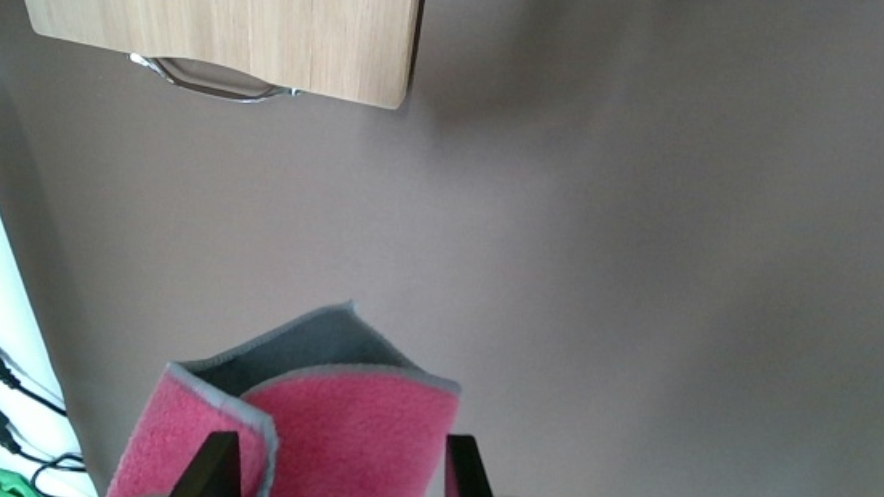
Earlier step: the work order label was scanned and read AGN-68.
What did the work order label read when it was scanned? The work order label read AGN-68.
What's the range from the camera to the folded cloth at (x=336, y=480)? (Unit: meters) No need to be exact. Relative to the camera, the folded cloth at (x=336, y=480) sits at a depth of 0.16 m.
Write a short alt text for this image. A pink and grey cloth at a gripper's fingertips on a grey-brown surface.
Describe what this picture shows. A gripper's dark fingertips are at a folded pink and grey cloth on a plain grey-brown surface, with a light wood-grain object with a metal handle at the top and some black cables at the left edge.
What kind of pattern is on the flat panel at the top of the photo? Light wood grain
